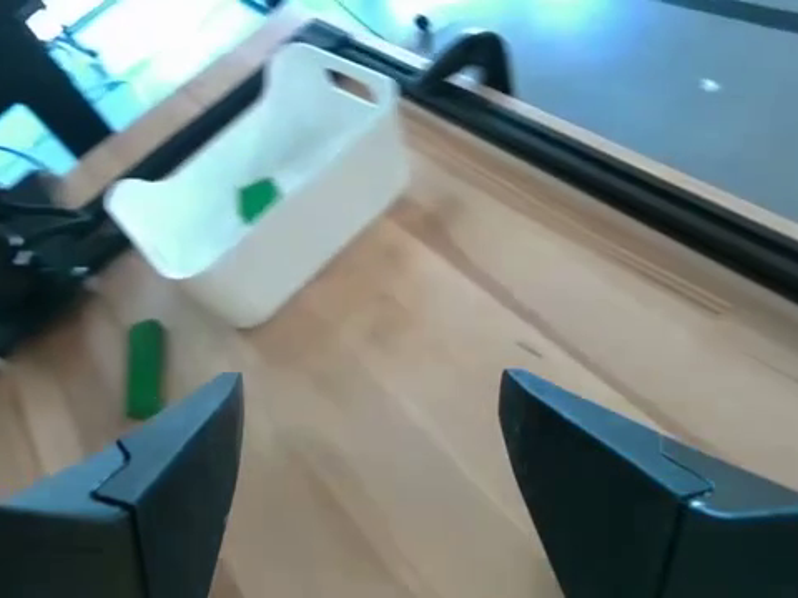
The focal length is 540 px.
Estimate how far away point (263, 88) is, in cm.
54.3
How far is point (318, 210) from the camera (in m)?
0.352
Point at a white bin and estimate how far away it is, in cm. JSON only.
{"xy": [313, 140], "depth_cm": 47.5}
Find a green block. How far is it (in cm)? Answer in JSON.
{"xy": [258, 193], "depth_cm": 41.8}
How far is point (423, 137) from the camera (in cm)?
43.5
